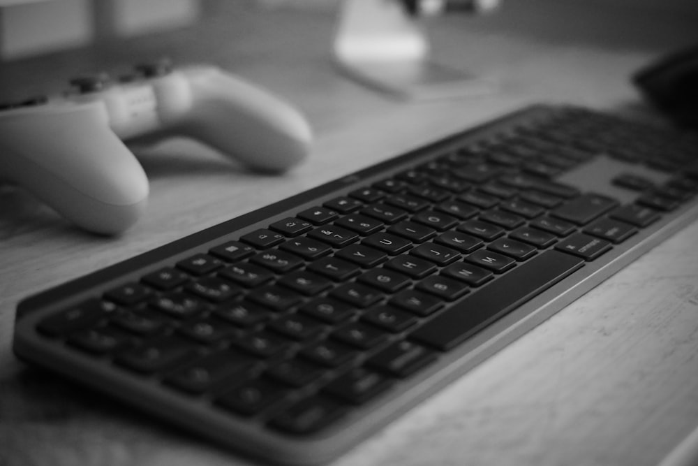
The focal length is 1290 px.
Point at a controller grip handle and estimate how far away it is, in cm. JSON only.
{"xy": [245, 121], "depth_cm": 69.8}
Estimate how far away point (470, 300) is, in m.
0.53
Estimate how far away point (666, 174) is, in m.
0.71
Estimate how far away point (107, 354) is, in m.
0.48
